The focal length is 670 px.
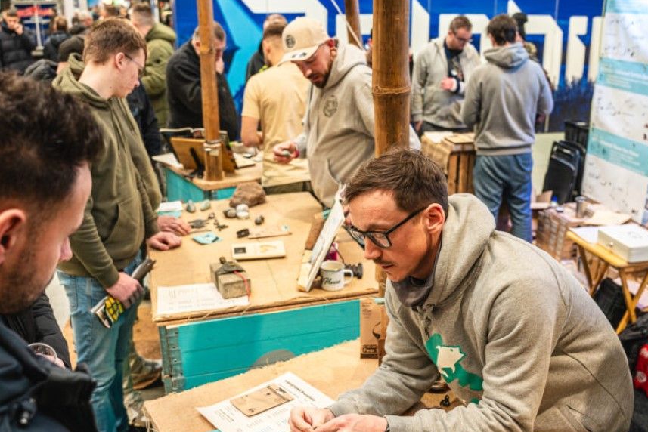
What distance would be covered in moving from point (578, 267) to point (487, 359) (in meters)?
4.18

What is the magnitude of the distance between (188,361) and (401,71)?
1602mm

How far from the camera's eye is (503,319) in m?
1.63

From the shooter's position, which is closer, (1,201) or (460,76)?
(1,201)

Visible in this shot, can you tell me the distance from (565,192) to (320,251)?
4.32 metres

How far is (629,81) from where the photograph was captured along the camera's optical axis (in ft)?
19.7

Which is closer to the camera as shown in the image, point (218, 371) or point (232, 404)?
point (232, 404)

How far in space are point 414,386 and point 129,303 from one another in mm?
1530

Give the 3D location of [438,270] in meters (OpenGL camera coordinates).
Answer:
(0.30, -0.14, -1.74)

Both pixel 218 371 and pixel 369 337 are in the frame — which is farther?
pixel 218 371

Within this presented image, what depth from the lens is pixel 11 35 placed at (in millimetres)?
8783

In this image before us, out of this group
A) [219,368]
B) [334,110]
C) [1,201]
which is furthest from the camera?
[334,110]

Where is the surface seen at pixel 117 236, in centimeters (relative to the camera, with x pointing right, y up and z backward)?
(-91, -9, -294)

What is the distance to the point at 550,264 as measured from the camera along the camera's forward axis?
1767 millimetres

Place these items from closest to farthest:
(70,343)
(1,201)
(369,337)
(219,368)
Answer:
(1,201) → (369,337) → (219,368) → (70,343)

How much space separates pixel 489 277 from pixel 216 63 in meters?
4.49

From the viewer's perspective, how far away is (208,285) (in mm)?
3108

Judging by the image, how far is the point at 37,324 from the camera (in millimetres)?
2087

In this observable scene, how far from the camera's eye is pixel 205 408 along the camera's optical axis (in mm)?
2059

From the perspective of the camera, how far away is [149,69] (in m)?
6.33

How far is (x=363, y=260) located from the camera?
11.1 feet

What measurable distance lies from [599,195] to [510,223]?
4.49ft

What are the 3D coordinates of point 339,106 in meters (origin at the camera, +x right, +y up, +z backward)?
(0.09, 0.59, -3.57)
